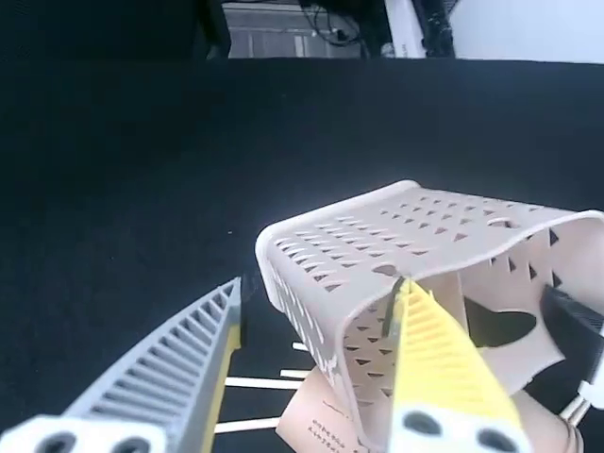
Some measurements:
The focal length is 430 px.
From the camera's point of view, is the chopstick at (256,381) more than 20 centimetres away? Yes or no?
yes
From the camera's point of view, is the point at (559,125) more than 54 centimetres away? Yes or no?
no
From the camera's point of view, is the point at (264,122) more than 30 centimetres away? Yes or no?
yes
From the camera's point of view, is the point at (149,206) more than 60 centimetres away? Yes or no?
no
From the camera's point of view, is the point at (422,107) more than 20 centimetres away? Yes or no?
yes
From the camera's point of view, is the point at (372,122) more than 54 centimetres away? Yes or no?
no
